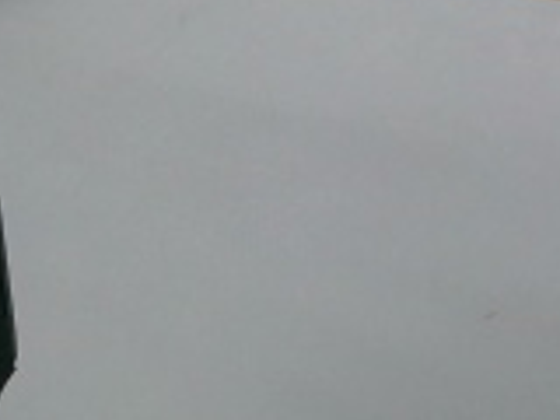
Q1. Report the depth value at the point at (421, 134). Use cm. No need to be exact.
A1. 33 centimeters

Q2. What is the distance between the camera and the point at (439, 61) (cm)? No need to be exact.
A2. 37 centimeters

Q3. Work out how far the point at (239, 173) is from the point at (421, 134). Use cm. No need to be exact.
A3. 8 centimeters

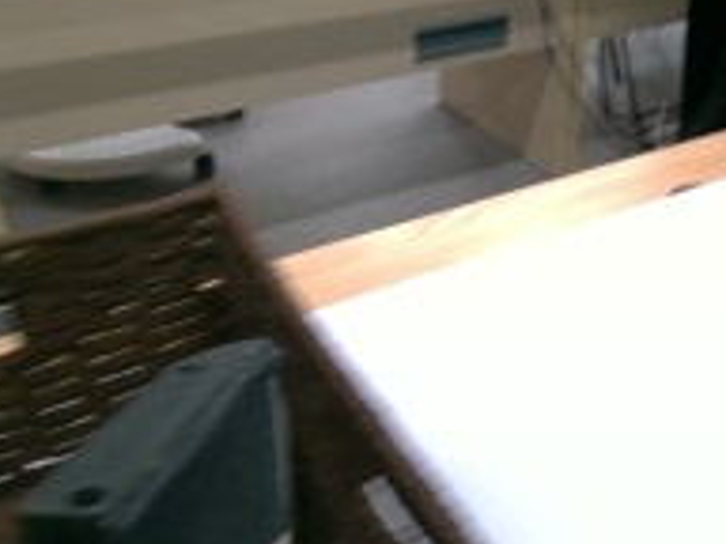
Q4. Report the depth value at the point at (535, 277). Use cm. No need to be exact.
A4. 50 centimeters

Q5. What is the distance between the camera and the point at (674, 455) (cm)? No need to be exact.
A5. 37 centimeters

Q6. Work out how far the point at (603, 103) is from the point at (535, 251). Use cm. No need to be exact.
A6. 151 centimeters

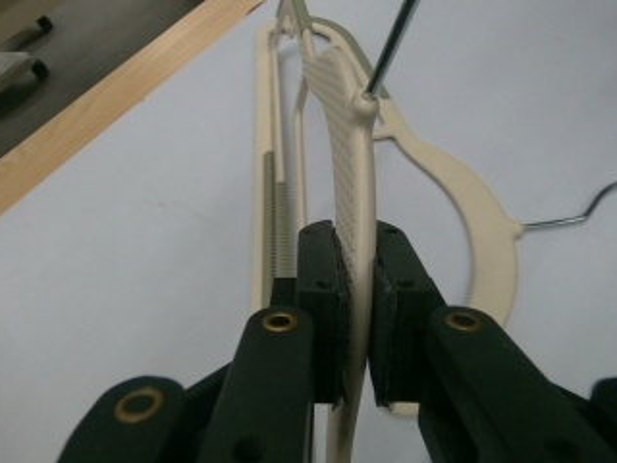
Q7. Report the depth value at the point at (403, 425). Use cm. No need to be exact.
A7. 17 centimeters

Q8. What is the distance between the camera and the point at (500, 112) (cm)? No need to be exact.
A8. 24 centimeters

Q9. Work out how far the point at (525, 251) is from the point at (540, 95). Use cm. No need to be exact.
A9. 10 centimeters

